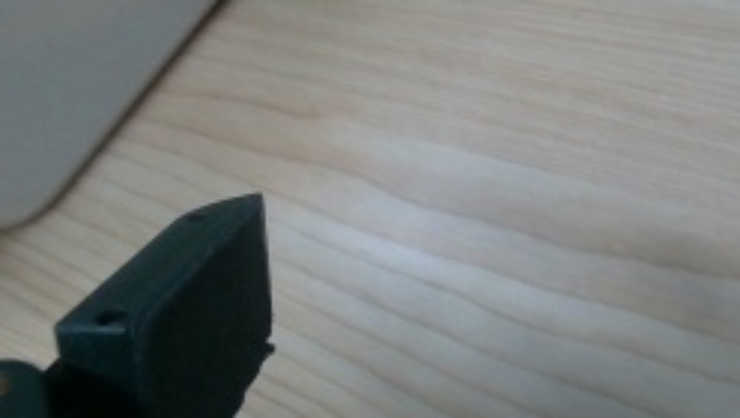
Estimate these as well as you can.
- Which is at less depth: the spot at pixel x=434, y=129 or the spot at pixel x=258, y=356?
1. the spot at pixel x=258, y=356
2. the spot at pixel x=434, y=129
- 1. the spot at pixel x=258, y=356
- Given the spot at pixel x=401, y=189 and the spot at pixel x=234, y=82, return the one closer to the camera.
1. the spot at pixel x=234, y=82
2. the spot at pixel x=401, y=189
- 2. the spot at pixel x=401, y=189
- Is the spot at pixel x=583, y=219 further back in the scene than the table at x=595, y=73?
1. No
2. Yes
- 1. No
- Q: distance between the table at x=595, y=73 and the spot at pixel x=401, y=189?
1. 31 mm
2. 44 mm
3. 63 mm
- 3. 63 mm
